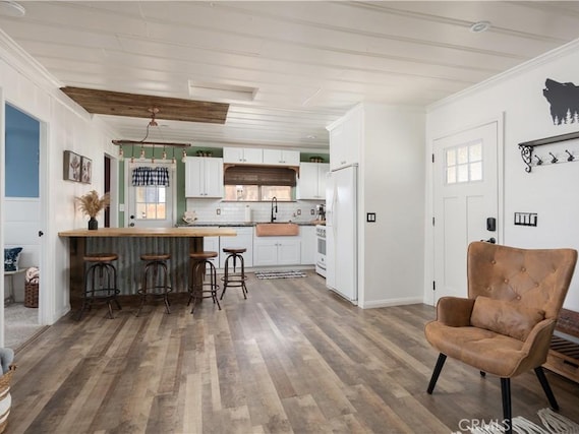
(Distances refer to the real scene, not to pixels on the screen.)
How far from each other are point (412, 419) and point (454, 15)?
259 centimetres

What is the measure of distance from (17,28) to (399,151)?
12.7ft

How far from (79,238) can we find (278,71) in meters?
3.10

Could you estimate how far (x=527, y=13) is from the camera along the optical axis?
2.28 m

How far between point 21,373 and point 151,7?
108 inches

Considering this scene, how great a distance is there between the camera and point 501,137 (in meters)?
3.33

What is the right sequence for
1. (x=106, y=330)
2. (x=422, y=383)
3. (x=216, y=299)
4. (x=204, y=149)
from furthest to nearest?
(x=204, y=149)
(x=216, y=299)
(x=106, y=330)
(x=422, y=383)

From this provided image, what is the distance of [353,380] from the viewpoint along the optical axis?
245 centimetres

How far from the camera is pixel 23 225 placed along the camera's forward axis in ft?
15.2

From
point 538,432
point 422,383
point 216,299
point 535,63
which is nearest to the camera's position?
point 538,432

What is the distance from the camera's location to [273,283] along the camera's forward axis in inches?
227

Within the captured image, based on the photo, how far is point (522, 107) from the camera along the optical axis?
10.3ft

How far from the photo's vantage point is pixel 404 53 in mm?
2878

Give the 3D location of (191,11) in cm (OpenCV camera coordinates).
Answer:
(-64, -136, 232)

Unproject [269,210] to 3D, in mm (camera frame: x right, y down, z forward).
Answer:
(-432, -132, 7512)

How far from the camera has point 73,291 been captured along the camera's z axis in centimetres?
430

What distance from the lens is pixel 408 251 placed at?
443 centimetres

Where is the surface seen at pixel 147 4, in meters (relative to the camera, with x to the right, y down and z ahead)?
(-0.91, -1.36, 2.25)

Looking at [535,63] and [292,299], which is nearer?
[535,63]

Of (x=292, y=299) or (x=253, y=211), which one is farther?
(x=253, y=211)

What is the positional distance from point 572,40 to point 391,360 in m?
2.88

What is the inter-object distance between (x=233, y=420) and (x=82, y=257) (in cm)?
321

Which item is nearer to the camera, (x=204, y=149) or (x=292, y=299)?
(x=292, y=299)
